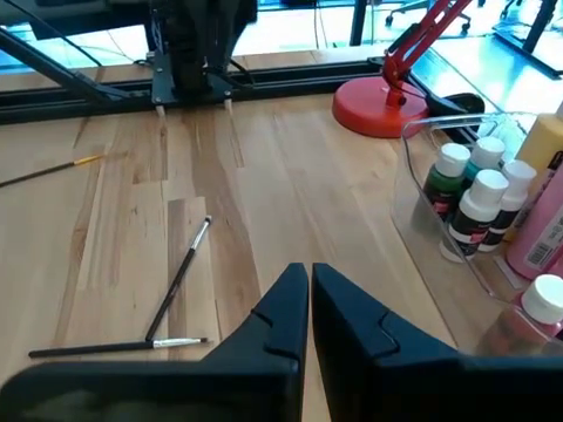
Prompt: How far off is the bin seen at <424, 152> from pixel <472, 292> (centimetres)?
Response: 22.7 centimetres.

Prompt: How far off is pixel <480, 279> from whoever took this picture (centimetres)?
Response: 37.8 centimetres.

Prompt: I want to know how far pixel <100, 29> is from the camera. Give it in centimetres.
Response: 81.7 centimetres.

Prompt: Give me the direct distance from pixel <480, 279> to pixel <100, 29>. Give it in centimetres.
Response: 87.1 centimetres.

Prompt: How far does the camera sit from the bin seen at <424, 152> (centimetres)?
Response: 52.8 centimetres.

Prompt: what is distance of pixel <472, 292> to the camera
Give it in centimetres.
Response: 36.8 centimetres.

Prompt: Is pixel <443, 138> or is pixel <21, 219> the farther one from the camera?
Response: Pixel <443, 138>.

